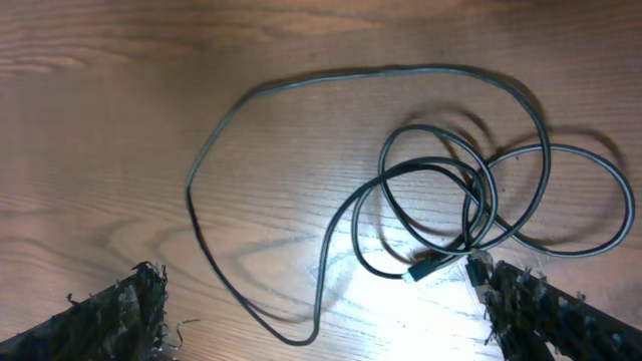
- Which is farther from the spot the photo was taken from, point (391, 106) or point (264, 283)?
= point (264, 283)
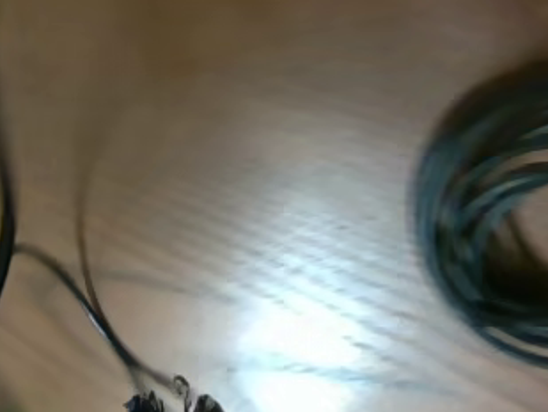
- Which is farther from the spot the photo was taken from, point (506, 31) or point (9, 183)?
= point (9, 183)
